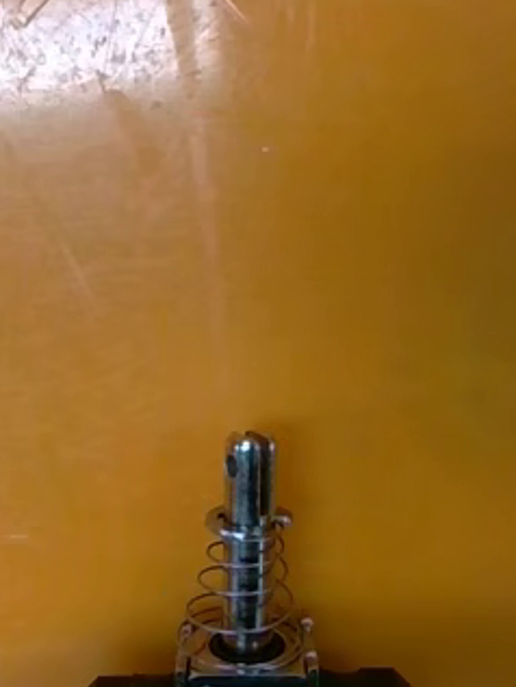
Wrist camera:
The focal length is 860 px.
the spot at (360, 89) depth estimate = 9.0 cm
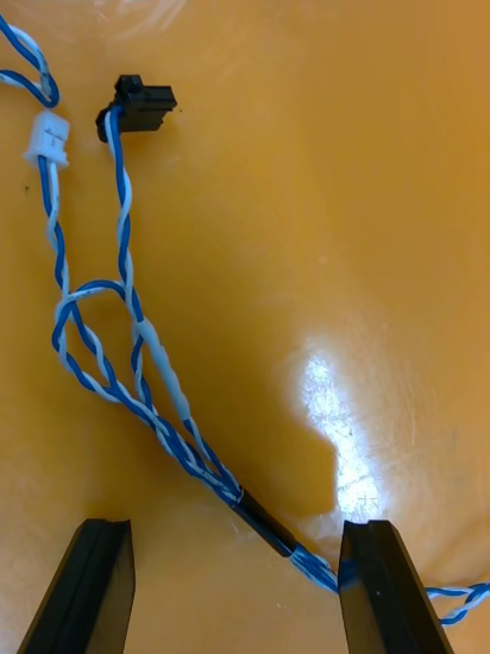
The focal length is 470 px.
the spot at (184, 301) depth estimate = 9.6 cm
